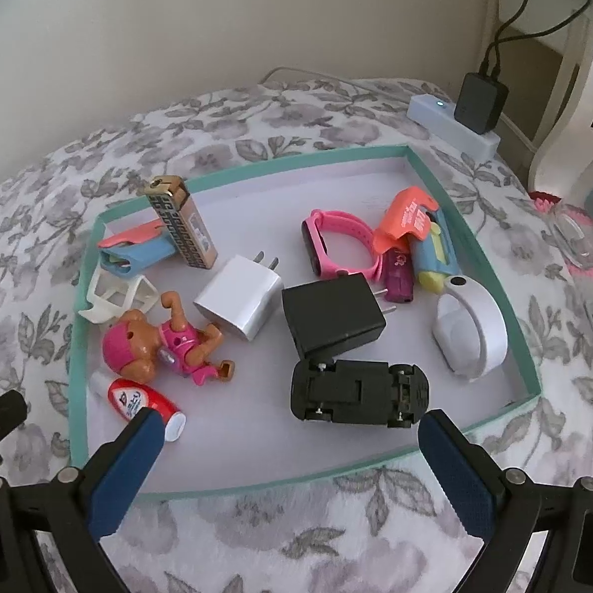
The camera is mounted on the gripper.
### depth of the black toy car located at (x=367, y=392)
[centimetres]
roughly 15.0 cm

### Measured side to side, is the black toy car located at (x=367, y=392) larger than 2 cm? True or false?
true

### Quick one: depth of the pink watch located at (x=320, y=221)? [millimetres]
roughly 213 mm

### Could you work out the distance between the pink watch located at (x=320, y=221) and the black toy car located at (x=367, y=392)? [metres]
roughly 0.125 m

